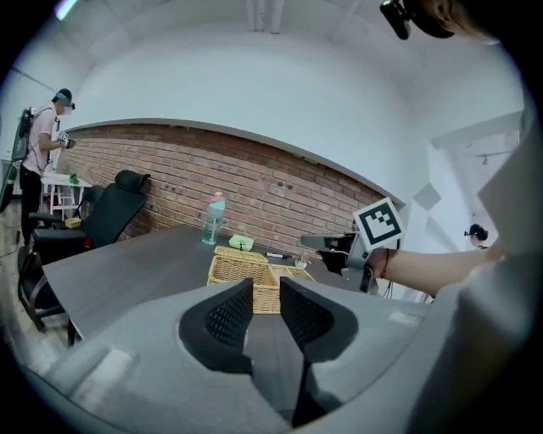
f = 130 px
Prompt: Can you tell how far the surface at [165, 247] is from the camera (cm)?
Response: 42.6 centimeters

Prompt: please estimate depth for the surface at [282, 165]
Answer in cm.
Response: 85.7 centimeters

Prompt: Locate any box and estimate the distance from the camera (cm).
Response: [241, 269], 38.7 centimeters

